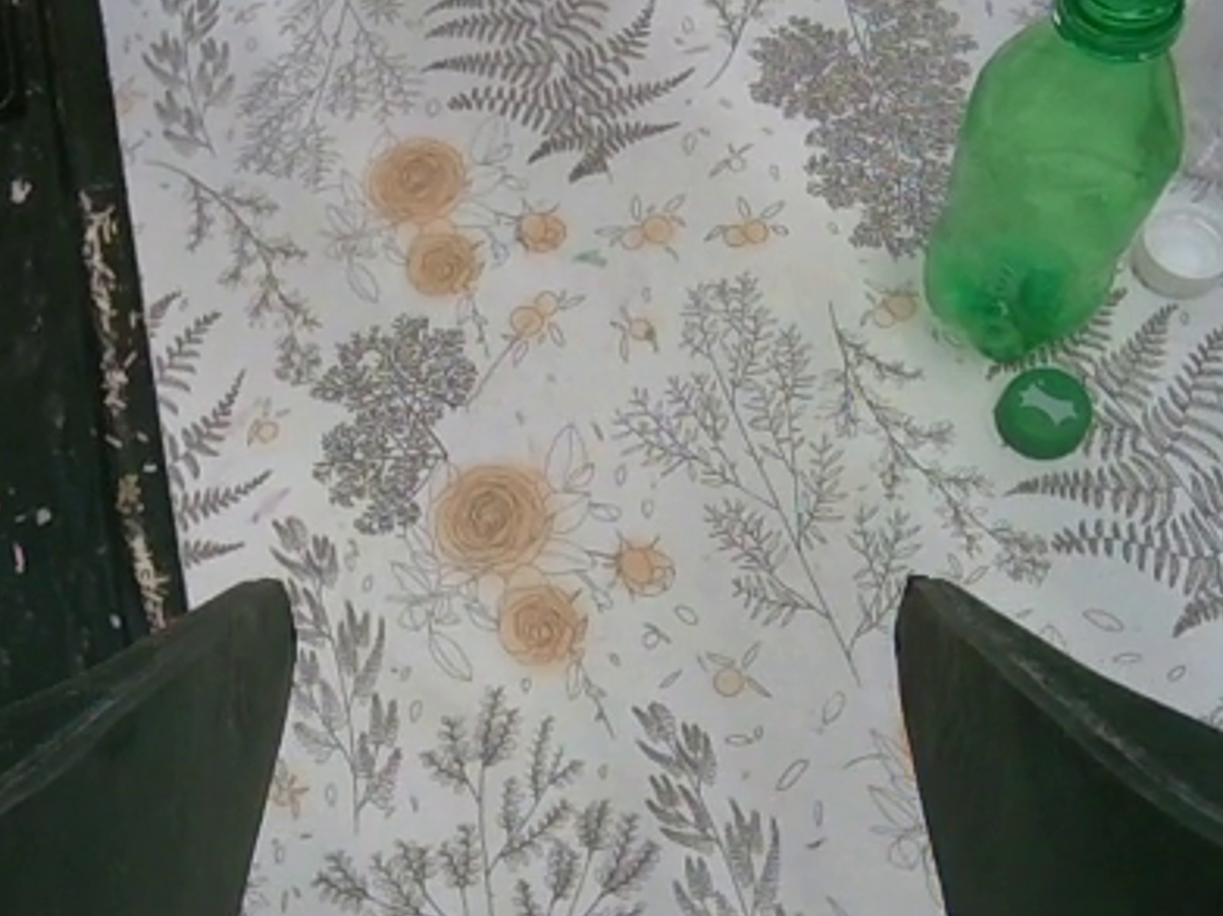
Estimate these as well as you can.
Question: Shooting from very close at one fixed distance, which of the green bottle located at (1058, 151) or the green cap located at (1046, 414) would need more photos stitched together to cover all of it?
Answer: the green bottle

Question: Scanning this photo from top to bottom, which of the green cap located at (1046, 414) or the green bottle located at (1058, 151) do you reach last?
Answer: the green cap

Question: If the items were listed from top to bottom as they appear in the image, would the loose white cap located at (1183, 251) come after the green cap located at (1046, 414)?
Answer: no

